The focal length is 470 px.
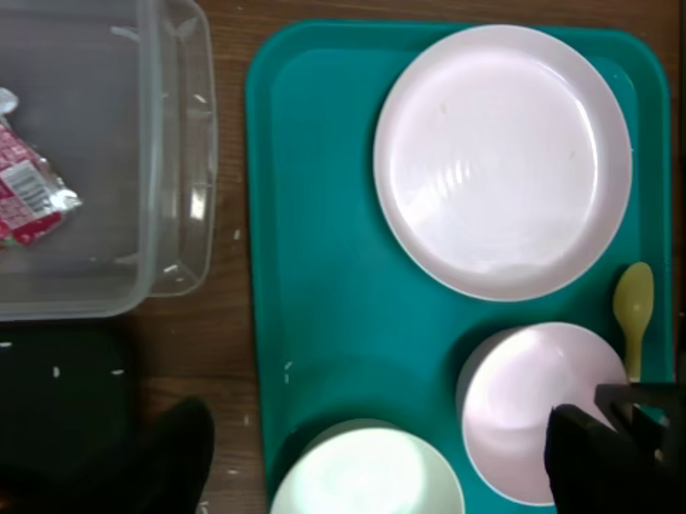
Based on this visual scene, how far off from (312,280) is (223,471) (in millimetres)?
142

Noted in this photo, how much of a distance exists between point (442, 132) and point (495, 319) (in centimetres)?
13.9

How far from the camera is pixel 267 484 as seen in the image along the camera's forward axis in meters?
0.312

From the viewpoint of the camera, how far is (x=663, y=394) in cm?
24.4

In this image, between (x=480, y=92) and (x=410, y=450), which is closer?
(x=410, y=450)

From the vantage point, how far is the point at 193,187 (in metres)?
0.306

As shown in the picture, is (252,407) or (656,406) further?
(252,407)

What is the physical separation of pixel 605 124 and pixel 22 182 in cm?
38.2

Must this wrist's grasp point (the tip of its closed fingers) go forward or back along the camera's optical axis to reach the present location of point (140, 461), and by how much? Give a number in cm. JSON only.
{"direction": "back", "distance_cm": 2.2}

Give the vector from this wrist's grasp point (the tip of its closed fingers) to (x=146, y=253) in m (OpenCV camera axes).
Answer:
(-0.093, -0.036, 0.116)

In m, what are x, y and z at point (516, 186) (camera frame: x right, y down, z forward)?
(0.125, -0.051, 0.325)

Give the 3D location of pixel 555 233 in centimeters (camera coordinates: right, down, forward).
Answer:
(15.5, -1.7, 32.7)

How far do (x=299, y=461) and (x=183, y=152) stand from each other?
20.4 cm

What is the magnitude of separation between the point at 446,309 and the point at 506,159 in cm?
11.6

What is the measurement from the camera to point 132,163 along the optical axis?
12.03 inches

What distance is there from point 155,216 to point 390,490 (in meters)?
0.221

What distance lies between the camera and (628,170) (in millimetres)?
319

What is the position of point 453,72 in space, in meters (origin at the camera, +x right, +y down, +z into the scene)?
(0.076, -0.126, 0.311)

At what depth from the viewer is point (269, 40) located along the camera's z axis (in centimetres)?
29.6

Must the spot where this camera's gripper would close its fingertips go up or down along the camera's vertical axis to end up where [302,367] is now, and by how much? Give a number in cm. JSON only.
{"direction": "down", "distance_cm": 4.1}

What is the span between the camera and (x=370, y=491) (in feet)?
0.953

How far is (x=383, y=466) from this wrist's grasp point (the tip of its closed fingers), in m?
0.217

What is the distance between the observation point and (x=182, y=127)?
0.303 m

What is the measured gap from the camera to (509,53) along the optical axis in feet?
1.031
